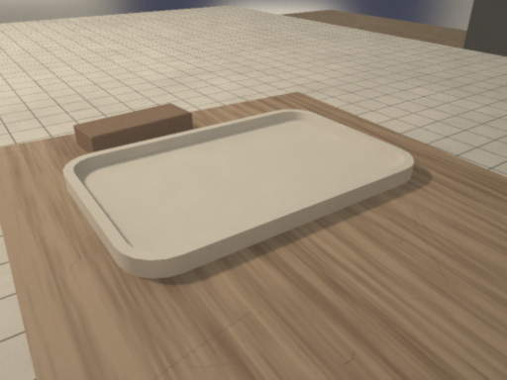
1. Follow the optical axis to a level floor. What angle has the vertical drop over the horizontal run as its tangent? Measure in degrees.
29 deg
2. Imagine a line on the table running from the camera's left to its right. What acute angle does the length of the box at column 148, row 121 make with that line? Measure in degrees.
40 deg
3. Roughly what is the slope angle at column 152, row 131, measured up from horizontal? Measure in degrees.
90 deg
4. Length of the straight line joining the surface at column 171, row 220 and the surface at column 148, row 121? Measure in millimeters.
122 millimetres
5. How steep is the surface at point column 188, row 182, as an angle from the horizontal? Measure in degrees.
0 deg
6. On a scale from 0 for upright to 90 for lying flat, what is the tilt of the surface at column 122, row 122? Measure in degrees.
90 deg
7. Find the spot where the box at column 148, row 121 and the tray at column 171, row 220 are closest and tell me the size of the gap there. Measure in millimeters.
12 millimetres
